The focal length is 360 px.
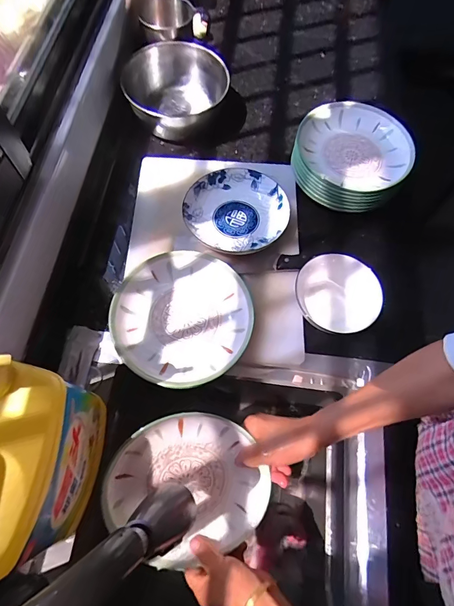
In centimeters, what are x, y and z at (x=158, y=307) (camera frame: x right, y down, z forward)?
(-10.5, 0.6, 55.5)

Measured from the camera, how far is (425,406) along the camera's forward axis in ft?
1.339

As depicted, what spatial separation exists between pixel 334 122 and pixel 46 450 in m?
0.694

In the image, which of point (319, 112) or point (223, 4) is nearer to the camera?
point (319, 112)

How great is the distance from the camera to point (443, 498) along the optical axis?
322mm

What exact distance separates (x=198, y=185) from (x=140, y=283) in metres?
0.219

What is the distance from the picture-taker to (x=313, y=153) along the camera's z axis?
0.658m

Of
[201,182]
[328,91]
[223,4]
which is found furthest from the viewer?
[223,4]

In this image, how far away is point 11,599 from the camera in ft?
1.388

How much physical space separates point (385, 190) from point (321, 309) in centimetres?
22.4

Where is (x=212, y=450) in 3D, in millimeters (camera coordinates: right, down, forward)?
(-19, 192, 470)

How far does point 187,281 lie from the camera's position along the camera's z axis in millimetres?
572

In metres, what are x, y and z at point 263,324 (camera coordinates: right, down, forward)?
(0.059, 0.035, 0.577)

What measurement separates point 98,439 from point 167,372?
0.400ft

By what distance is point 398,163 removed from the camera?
2.118 feet

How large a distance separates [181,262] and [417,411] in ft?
1.241

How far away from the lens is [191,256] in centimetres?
56.7

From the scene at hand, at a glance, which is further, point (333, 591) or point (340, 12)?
point (340, 12)

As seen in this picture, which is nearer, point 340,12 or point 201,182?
point 201,182

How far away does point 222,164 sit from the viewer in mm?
700

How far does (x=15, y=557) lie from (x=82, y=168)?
55.2 cm

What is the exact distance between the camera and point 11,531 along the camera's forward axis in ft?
0.952

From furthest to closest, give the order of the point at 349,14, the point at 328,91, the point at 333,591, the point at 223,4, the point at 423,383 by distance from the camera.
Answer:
the point at 223,4 > the point at 349,14 > the point at 328,91 > the point at 333,591 > the point at 423,383
